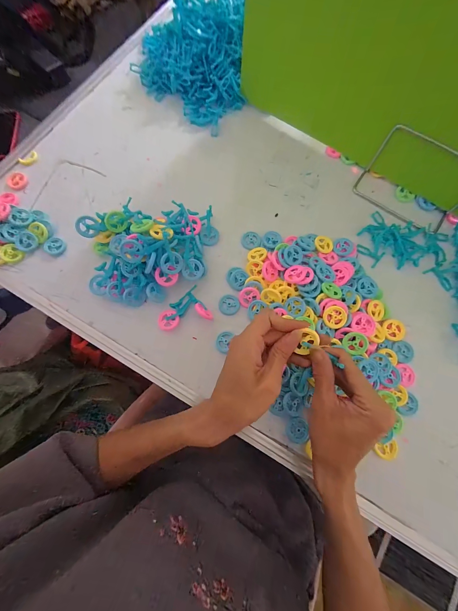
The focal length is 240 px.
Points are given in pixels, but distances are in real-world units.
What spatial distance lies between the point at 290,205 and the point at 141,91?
35.9 centimetres

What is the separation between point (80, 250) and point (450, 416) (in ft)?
1.862

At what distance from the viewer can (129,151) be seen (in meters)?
0.416

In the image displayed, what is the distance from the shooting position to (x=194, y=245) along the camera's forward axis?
344 millimetres

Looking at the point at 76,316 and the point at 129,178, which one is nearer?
the point at 76,316

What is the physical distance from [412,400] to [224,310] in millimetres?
274

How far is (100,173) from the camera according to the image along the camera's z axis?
405 millimetres

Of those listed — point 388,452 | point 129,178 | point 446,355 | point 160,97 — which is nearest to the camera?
point 388,452

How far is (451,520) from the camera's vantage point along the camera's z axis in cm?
28.8

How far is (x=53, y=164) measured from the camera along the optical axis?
41.2 cm

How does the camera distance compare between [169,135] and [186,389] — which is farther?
[169,135]

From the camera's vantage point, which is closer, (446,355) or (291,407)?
(291,407)

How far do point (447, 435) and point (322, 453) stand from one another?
0.213 metres

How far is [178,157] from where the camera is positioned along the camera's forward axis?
0.419 metres

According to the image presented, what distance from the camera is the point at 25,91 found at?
0.711 m

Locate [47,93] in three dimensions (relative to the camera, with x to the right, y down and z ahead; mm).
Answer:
(-552, -646, 738)

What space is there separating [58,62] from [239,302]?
96.4 cm

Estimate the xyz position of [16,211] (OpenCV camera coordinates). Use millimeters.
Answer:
(-323, -142, 367)

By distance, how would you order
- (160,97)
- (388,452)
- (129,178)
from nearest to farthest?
(388,452)
(129,178)
(160,97)

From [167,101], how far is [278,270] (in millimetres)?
388

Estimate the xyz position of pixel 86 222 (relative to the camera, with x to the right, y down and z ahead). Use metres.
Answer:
(-0.198, -0.116, 0.337)

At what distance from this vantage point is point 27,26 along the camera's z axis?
0.663m

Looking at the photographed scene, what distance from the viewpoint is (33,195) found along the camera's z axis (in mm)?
395
